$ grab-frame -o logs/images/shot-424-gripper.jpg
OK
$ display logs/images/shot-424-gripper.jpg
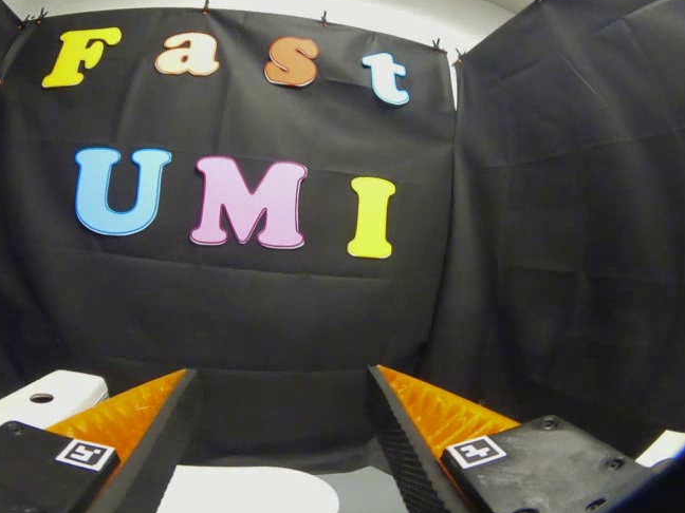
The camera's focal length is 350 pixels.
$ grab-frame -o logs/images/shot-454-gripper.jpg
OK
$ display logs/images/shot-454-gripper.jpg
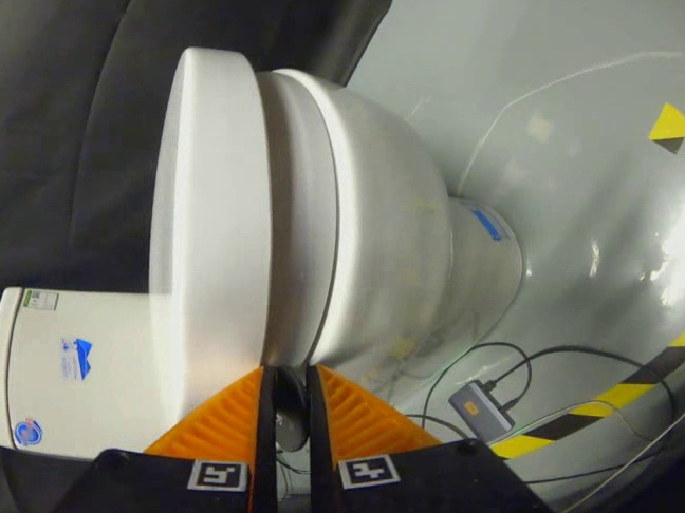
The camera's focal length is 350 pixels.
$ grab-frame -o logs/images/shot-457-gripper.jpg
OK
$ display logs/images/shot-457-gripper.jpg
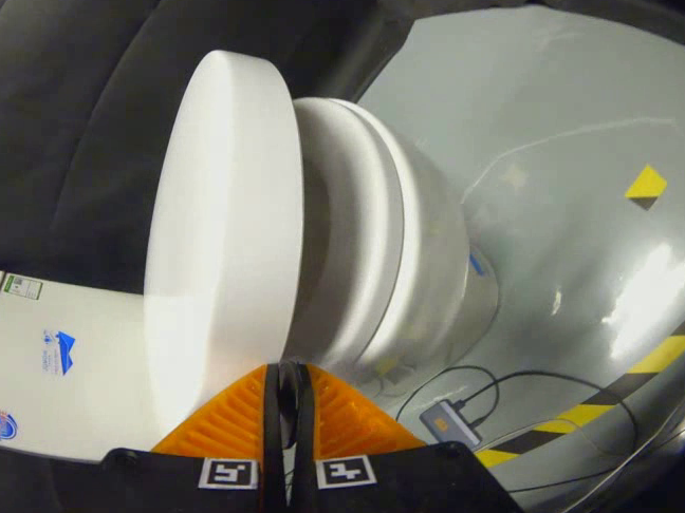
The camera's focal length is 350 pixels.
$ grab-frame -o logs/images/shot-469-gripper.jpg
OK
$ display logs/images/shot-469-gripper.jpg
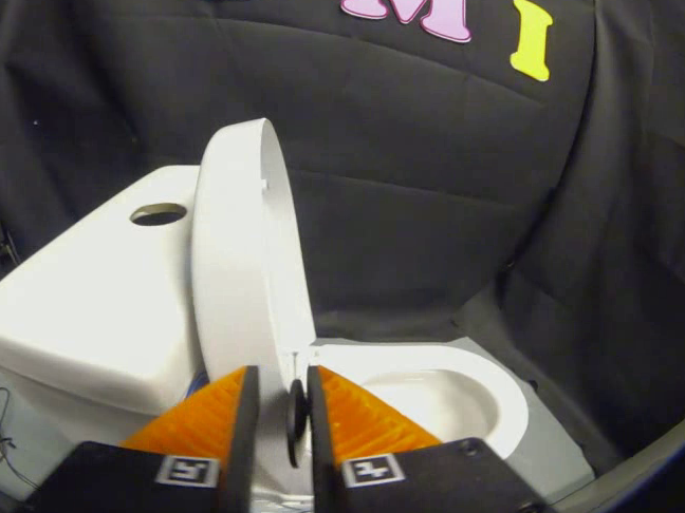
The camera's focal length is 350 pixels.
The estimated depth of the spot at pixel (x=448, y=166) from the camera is 90.8 cm.
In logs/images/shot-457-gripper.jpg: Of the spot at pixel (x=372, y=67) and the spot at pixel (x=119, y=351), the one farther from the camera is the spot at pixel (x=372, y=67).
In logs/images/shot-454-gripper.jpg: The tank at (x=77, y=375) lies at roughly 36.1 cm from the camera.
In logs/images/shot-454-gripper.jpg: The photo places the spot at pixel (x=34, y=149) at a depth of 52.8 cm.
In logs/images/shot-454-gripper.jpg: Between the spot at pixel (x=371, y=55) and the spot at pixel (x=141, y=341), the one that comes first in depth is the spot at pixel (x=141, y=341).
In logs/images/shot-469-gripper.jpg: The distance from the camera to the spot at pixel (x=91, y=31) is 47.3 cm.
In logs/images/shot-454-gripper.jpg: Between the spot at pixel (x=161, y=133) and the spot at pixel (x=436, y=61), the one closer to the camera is the spot at pixel (x=436, y=61).
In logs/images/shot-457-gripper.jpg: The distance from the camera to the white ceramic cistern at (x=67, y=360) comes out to 34.4 cm.
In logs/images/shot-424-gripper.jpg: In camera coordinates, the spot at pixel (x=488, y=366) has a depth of 105.4 cm.
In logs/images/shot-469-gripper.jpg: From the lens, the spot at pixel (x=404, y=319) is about 124.6 cm away.
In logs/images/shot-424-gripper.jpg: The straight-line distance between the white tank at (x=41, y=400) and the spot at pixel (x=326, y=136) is 124.5 cm.
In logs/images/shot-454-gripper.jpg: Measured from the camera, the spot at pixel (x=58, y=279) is 80.7 cm away.
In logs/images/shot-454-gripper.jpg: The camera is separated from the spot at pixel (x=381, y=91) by 70.6 cm.
